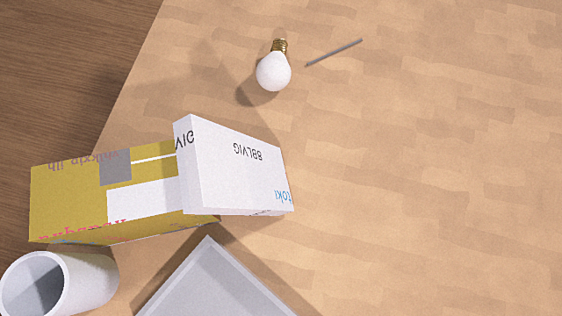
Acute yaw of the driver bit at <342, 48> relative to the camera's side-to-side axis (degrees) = 28
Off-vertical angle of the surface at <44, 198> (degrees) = 90
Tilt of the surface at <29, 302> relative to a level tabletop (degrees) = 90
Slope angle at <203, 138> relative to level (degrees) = 59
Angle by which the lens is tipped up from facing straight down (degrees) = 18
